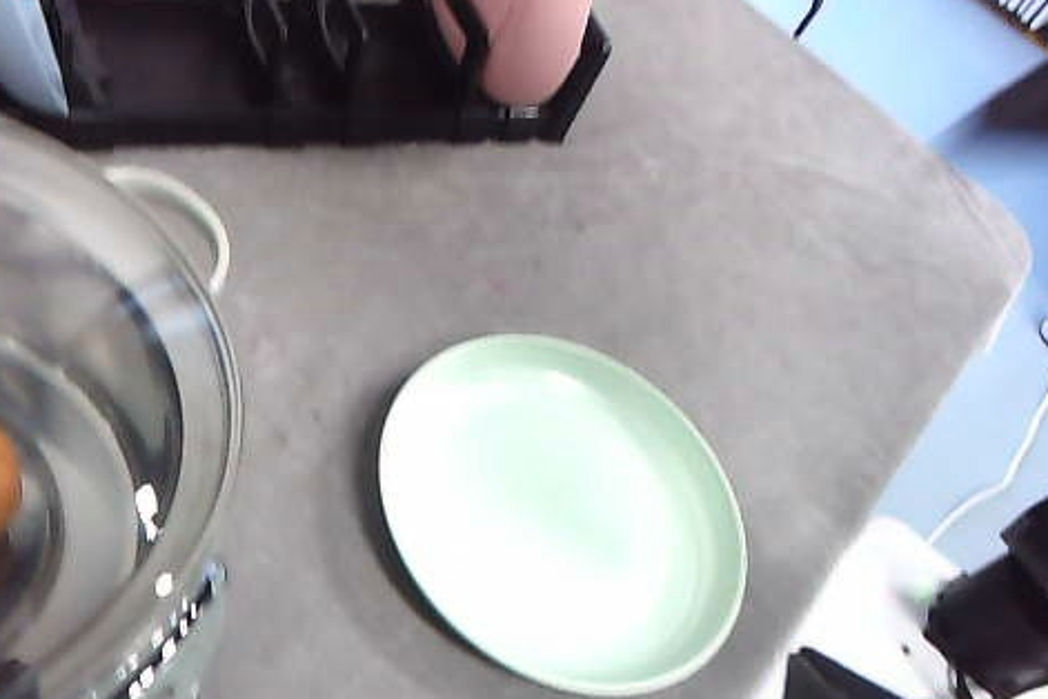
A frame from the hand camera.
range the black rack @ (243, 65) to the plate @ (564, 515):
34.8 centimeters
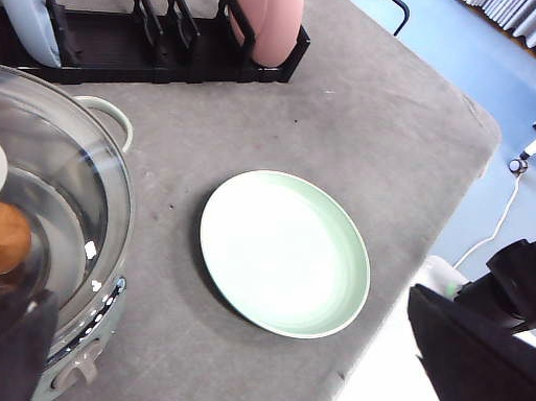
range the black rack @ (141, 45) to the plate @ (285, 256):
35.0 centimeters
